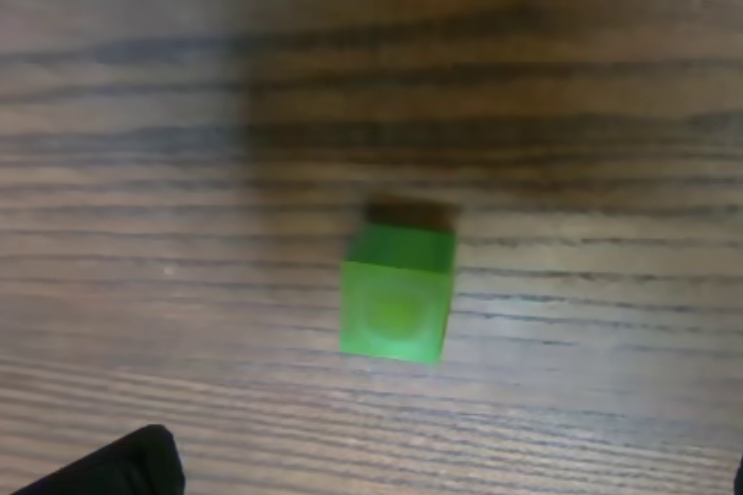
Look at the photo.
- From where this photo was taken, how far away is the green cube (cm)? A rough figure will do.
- Close to 13 cm.
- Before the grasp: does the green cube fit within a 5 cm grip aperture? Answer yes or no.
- Yes
